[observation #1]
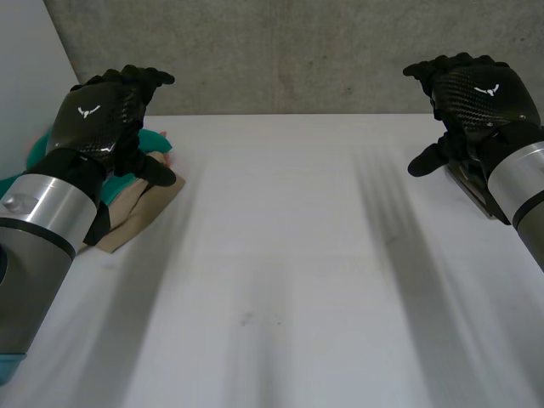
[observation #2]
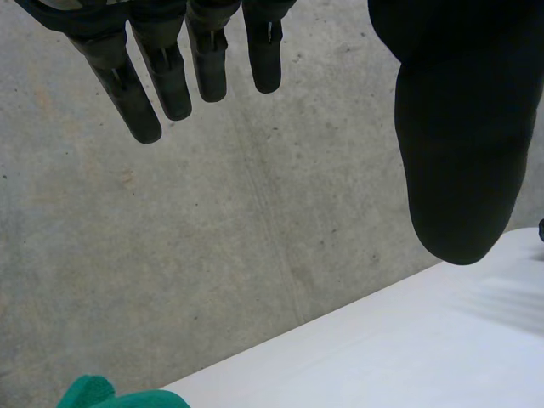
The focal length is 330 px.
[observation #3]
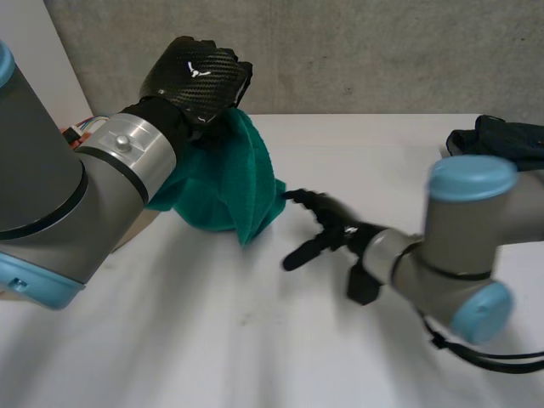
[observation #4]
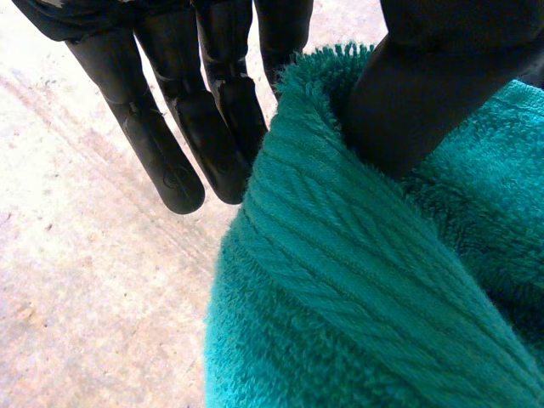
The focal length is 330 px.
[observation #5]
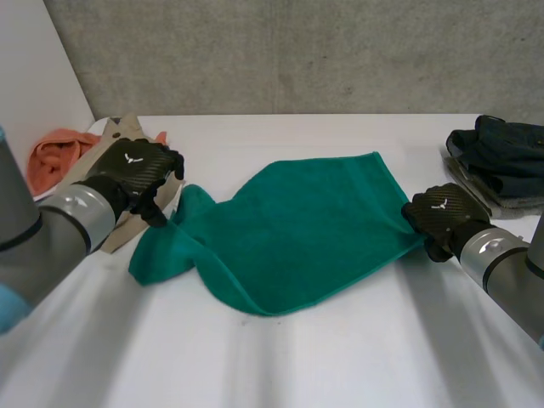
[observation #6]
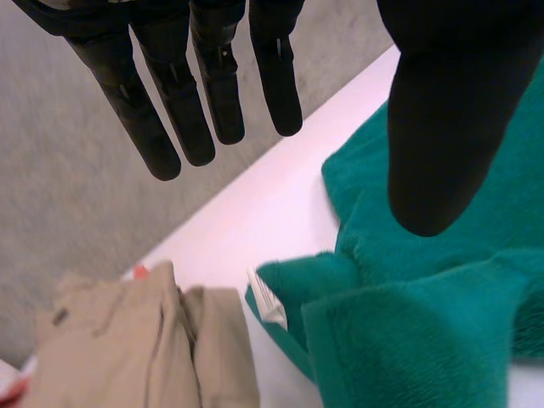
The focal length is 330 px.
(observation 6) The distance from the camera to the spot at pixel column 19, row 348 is 58 cm.
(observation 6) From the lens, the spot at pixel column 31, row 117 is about 53 cm away.
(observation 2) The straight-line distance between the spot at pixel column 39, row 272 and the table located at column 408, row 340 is 65 cm.
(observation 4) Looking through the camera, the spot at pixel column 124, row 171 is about 63 cm away.
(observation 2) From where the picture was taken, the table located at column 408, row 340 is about 51 cm away.
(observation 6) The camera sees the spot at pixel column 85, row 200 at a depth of 59 cm.
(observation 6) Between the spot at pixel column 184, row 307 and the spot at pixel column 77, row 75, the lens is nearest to the spot at pixel column 184, row 307.
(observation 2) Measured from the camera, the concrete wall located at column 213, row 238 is 69 cm away.
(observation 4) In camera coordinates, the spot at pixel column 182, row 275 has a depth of 63 cm.
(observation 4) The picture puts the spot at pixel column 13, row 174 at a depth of 56 cm.
